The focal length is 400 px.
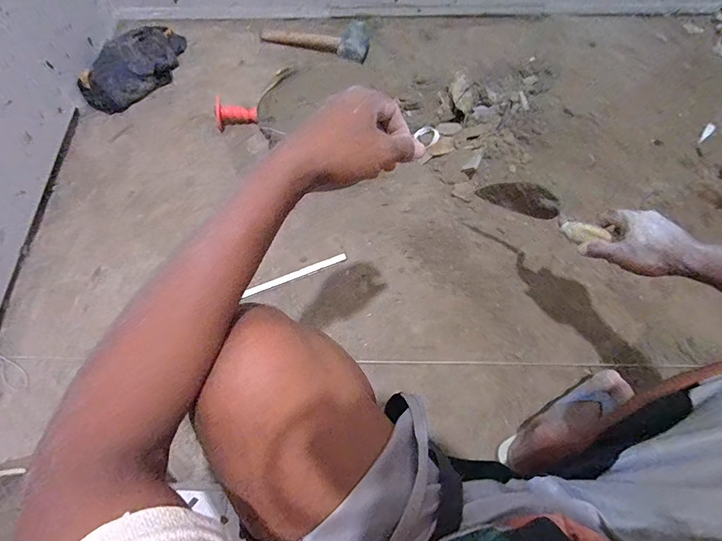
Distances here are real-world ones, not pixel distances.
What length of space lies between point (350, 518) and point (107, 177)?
0.898 metres

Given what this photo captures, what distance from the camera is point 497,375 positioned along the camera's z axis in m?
0.729

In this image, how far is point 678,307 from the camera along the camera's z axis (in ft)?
2.528

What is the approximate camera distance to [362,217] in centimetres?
85.7

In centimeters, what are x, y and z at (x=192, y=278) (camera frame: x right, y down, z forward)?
(-10.6, 0.5, 25.0)

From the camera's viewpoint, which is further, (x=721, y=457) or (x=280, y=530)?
(x=721, y=457)

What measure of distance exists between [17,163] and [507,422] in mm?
1051

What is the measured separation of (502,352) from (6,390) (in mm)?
900

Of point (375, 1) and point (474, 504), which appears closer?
point (474, 504)

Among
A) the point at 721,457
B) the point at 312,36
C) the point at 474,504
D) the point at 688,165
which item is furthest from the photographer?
the point at 312,36

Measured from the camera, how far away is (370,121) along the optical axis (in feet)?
1.023

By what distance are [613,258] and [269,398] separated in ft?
1.568

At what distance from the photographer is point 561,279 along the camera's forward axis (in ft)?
2.640

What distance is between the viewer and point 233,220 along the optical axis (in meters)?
0.264

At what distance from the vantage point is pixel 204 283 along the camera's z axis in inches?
9.97

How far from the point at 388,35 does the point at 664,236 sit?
2.900 ft

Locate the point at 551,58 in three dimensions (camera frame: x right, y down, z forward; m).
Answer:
(0.519, -0.575, 1.078)

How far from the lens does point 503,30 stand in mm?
1115

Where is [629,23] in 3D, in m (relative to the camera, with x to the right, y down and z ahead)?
(0.743, -0.684, 1.097)

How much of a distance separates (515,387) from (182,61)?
1129 millimetres

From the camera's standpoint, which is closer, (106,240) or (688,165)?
(106,240)

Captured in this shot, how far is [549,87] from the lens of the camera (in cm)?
100.4

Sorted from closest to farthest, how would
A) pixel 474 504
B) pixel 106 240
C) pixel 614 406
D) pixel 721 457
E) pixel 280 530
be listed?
pixel 280 530, pixel 721 457, pixel 474 504, pixel 614 406, pixel 106 240
